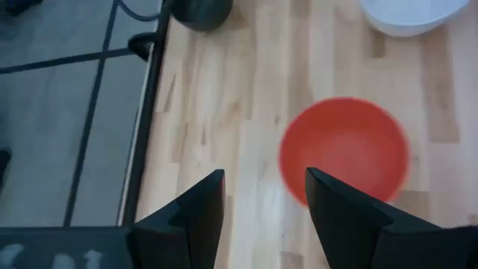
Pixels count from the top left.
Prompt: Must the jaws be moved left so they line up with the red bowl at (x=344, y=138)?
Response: No

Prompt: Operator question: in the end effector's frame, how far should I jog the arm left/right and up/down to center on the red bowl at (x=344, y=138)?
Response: 0.141 m to the right, 0.068 m down

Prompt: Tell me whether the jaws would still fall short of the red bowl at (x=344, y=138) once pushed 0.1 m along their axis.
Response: Yes

